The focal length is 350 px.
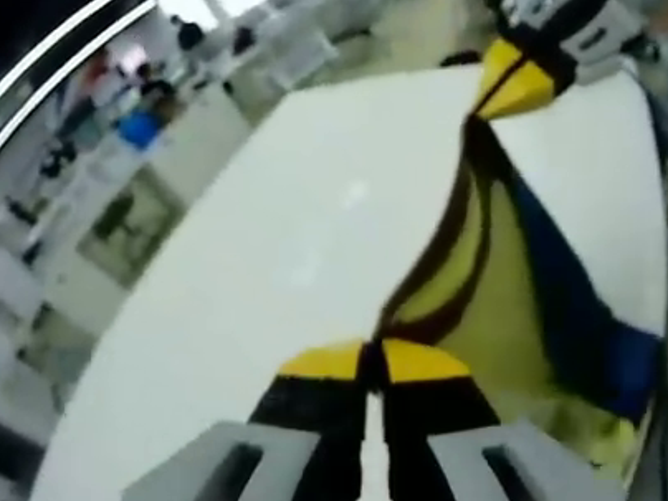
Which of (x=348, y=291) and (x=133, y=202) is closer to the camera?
(x=348, y=291)

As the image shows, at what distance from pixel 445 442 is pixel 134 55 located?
18.355ft

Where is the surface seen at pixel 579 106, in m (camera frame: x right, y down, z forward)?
(0.489, -0.271, 0.531)

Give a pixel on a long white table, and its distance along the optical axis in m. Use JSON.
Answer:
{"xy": [273, 252], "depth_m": 0.736}

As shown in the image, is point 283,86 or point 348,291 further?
point 283,86

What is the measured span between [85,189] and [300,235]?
6.355 ft

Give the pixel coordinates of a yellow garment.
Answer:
[505,283]

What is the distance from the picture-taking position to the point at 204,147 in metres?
2.320

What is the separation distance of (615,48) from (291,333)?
0.572 metres

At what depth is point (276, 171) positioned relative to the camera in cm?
94.0

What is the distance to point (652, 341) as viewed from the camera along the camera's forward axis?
0.262 meters

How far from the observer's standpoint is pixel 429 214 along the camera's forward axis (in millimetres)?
589

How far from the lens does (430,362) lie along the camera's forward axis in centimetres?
9.5

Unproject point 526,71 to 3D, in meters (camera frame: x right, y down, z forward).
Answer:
(0.113, -0.102, 0.165)

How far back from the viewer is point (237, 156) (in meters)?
1.139

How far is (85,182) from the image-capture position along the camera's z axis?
1.832m

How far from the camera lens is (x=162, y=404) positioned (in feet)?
2.045

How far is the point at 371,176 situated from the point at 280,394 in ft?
2.225

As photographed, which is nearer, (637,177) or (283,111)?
(637,177)
